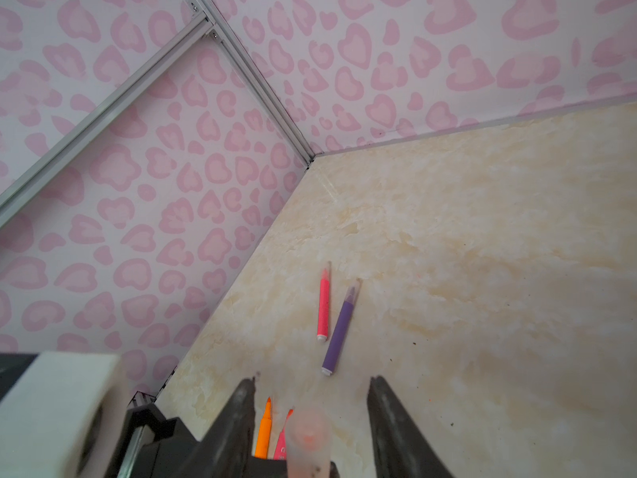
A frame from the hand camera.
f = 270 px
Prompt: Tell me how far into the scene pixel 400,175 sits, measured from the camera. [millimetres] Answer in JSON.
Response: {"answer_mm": 518}

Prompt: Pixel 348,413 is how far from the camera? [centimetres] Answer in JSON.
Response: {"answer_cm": 31.9}

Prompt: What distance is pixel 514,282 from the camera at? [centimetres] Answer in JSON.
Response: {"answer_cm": 30.4}

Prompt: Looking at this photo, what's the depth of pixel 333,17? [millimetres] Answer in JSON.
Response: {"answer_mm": 492}

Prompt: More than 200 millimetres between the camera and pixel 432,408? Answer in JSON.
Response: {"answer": true}

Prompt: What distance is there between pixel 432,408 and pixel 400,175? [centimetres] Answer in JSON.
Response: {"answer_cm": 36.8}

